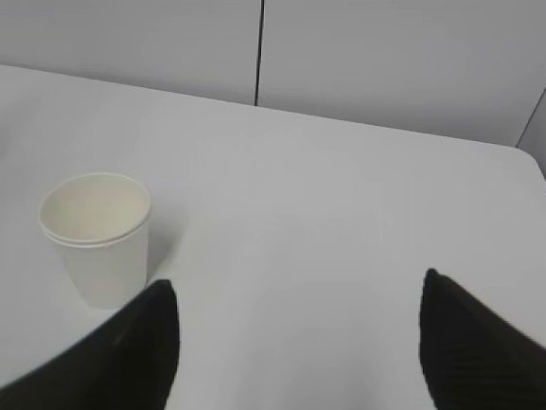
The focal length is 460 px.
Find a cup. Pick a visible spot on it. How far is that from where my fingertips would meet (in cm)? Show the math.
Where the fingertips would meet: at (300, 307), depth ~ 12.1 cm
Cup: at (93, 217), depth ~ 35.4 cm
Ahead = object depth - fingertip depth = 35.4 - 12.1 = 23.3 cm
Right of the fingertips ~ -15.9 cm
Down from the fingertips ~ -2.0 cm
Distance = sqrt(ahead**2 + right**2 + down**2) = sqrt(23.3**2 + (-15.9)**2 + (-2.0)**2) = 28.3 cm
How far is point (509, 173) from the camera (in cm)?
58.8
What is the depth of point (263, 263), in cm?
43.1
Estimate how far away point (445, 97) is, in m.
0.635
